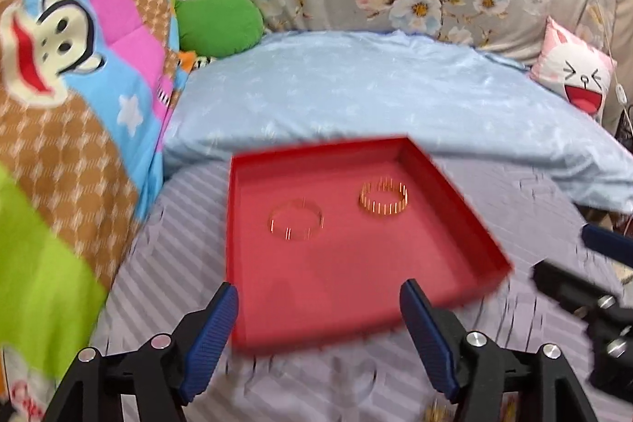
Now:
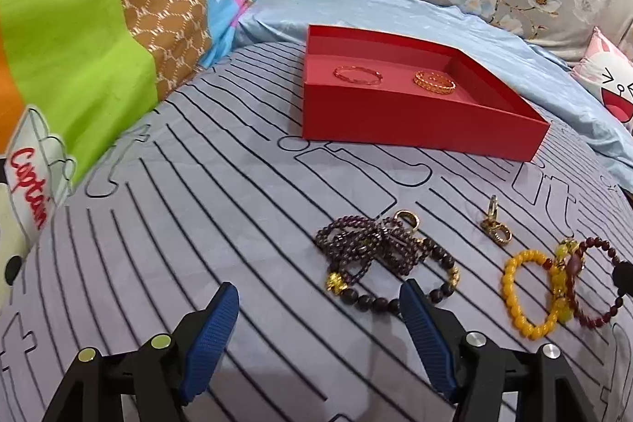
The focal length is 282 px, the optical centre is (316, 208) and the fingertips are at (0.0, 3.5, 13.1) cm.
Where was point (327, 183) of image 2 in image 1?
[278, 421]
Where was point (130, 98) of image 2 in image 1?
[81, 310]
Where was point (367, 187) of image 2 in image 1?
[314, 415]
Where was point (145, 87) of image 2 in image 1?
[89, 292]
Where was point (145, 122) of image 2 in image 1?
[104, 333]
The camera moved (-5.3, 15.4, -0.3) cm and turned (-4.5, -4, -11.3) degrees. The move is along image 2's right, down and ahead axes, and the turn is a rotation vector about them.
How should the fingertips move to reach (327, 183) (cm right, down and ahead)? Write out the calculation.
In image 1: (278, 421)
Lens distortion: too large to triangulate
Depth ≈ 19.0 cm
Right of the camera = (x - centre x) · depth / focal length = (327 - 316) · 19.0 / 282 = 0.7 cm
Down from the camera = (y - centre y) · depth / focal length = (183 - 208) · 19.0 / 282 = -1.7 cm
From the fingertips = (right, down, depth) - fingertips = (0.7, -1.7, 19.0) - (0.0, 3.5, 13.1) = (0.7, -5.2, 5.9) cm
If I closed now, would that point be between the fingertips? no
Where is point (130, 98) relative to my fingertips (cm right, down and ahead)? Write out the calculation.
In image 1: (81, 310)
Lens distortion: too large to triangulate
Depth ≈ 22.3 cm
Right of the camera ≈ -18.8 cm
Down from the camera ≈ -11.1 cm
From the fingertips = (right, down, depth) - fingertips = (-18.8, -11.1, 22.3) - (0.0, 3.5, 13.1) = (-18.8, -14.6, 9.2) cm
If I closed now, would that point be between the fingertips? no
